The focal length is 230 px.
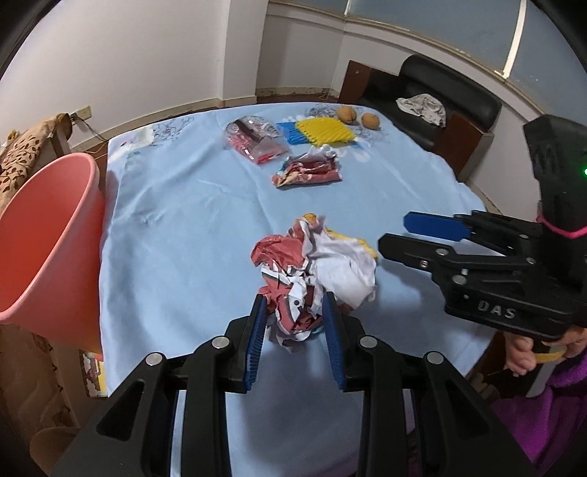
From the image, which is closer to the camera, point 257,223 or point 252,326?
point 252,326

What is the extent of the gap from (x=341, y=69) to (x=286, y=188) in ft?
8.022

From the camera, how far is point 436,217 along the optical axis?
0.157 meters

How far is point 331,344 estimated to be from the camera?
0.291 ft

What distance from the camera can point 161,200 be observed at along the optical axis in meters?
0.192

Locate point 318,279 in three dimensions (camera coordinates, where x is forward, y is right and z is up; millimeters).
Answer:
(127, 14, -21)

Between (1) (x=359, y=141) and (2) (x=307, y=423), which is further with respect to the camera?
(1) (x=359, y=141)

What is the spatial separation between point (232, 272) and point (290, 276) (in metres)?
0.053

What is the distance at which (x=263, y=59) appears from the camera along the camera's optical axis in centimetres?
145.0

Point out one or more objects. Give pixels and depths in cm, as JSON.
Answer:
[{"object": "bench", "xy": [191, 235], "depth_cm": 17.7}, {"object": "crumpled red-and-white wrapper", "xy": [312, 271], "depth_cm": 13.1}]

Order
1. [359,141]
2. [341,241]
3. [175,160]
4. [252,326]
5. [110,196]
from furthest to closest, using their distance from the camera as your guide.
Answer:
[359,141] > [175,160] > [110,196] > [341,241] > [252,326]

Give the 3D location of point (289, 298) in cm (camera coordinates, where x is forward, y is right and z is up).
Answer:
(12.4, -0.3, -3.2)

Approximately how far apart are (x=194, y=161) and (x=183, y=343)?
0.658 ft

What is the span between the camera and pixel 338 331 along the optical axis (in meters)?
0.087

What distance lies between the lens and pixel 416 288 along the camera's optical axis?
17.9 centimetres

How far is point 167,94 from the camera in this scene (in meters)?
1.163

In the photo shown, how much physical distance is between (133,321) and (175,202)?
0.390ft

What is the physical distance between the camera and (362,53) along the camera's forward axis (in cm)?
154.3
